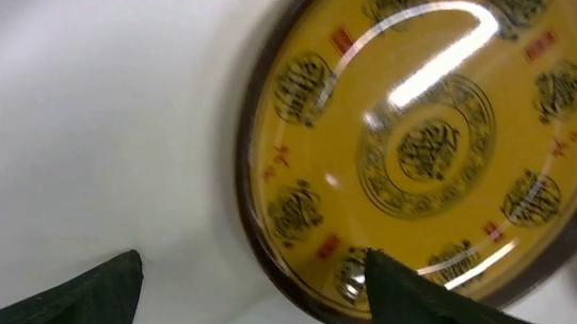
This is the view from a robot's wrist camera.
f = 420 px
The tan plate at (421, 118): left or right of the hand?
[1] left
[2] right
2
